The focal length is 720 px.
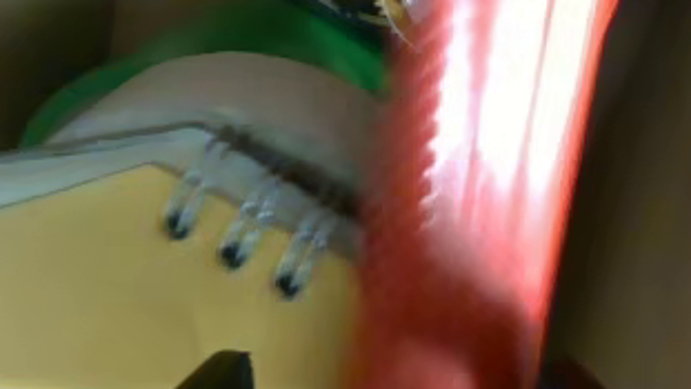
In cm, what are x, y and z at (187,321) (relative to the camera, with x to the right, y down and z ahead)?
(-2.3, 1.8, 10.8)

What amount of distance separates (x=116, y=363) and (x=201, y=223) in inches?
0.99

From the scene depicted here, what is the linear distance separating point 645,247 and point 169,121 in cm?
8.5

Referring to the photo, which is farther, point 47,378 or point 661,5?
point 661,5

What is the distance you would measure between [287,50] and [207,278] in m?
0.068

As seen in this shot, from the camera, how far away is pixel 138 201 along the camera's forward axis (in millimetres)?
106

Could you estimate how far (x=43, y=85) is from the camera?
17.3 cm

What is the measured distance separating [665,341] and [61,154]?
0.095m

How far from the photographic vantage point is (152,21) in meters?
0.190

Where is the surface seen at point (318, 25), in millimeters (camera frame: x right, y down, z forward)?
(-6, -39, 165)

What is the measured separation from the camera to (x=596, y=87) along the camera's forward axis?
166 millimetres

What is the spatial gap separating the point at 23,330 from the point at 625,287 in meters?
0.102

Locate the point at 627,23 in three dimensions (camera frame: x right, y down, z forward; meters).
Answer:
(0.064, -0.038, 0.156)

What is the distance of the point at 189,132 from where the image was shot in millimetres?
110

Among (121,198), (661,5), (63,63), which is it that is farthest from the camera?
(63,63)

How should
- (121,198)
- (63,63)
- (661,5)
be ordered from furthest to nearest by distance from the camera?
(63,63) > (661,5) > (121,198)

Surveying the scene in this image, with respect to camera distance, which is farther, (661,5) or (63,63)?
(63,63)

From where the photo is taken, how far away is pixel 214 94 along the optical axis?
117 mm

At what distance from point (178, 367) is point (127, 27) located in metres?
0.113

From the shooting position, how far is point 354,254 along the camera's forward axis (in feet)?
0.356

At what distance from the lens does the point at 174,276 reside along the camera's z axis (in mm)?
108

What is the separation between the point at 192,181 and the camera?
4.15 inches
